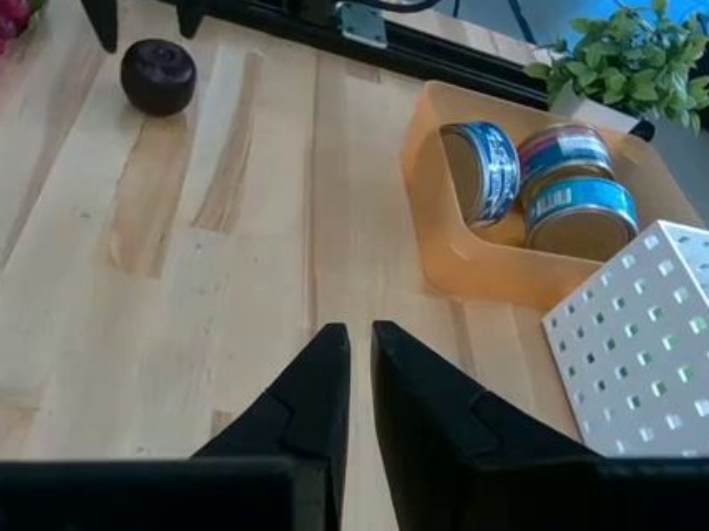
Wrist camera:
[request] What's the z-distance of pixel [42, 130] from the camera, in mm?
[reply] Close to 368 millimeters.
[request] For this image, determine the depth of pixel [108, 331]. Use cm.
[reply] It's 30.0 centimeters away.
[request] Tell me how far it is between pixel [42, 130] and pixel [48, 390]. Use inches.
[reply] roughly 7.9 inches
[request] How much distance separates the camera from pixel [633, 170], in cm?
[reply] The depth is 55.5 centimeters.
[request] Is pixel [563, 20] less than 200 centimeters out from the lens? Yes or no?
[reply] No
